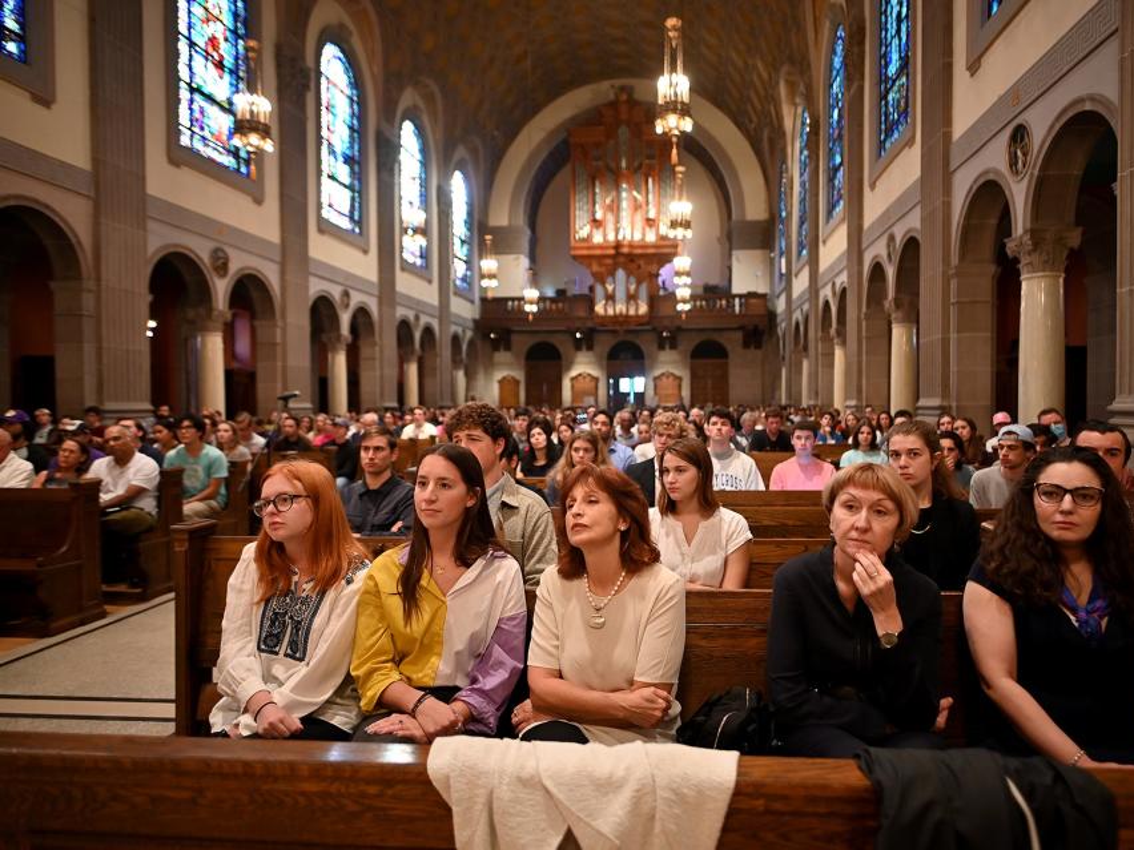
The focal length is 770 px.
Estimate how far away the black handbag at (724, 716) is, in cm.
220.3
